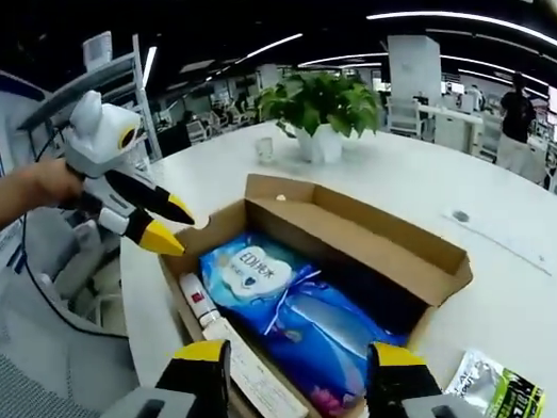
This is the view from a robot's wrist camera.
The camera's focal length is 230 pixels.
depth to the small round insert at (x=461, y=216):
0.35 m
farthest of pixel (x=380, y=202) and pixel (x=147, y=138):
Pixel (x=147, y=138)
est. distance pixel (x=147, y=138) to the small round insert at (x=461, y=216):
2.49 m
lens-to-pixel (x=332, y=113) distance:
0.56 m
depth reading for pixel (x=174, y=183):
0.80 m
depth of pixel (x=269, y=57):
5.58 m
